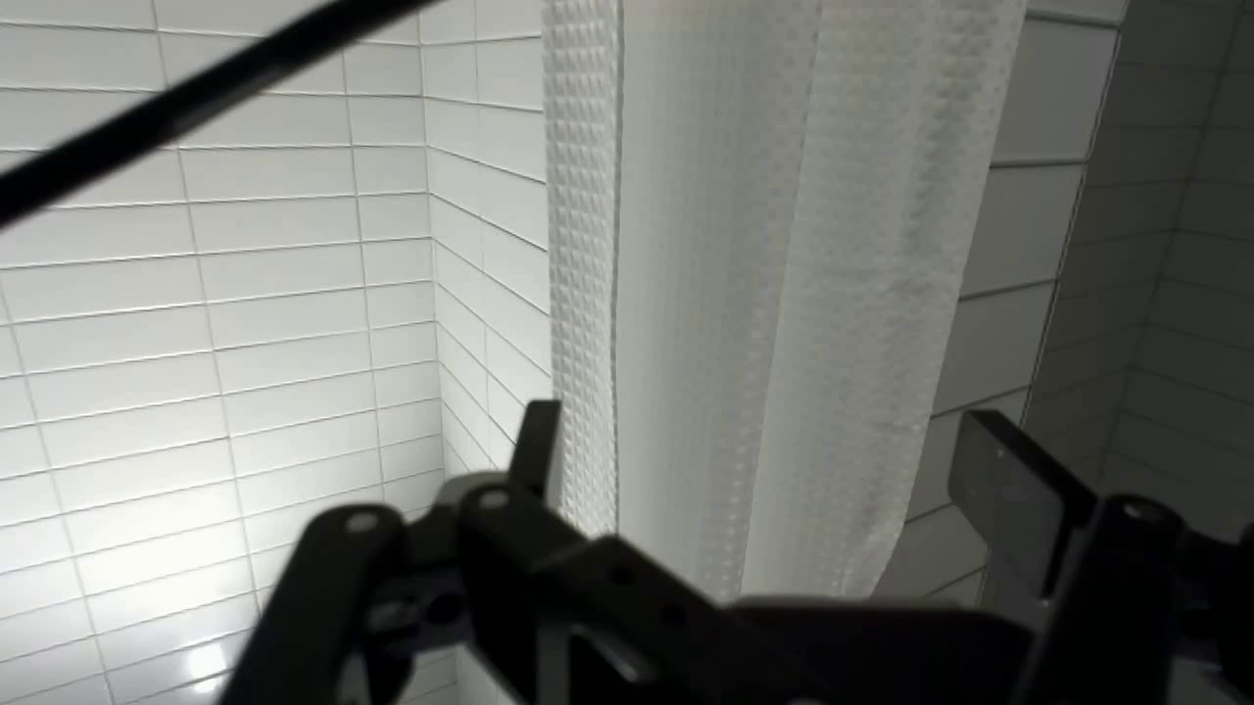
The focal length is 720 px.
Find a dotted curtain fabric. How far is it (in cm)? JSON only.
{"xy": [803, 111], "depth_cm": 28.5}
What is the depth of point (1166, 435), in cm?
110.2
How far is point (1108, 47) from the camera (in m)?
0.415
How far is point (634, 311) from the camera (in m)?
0.315
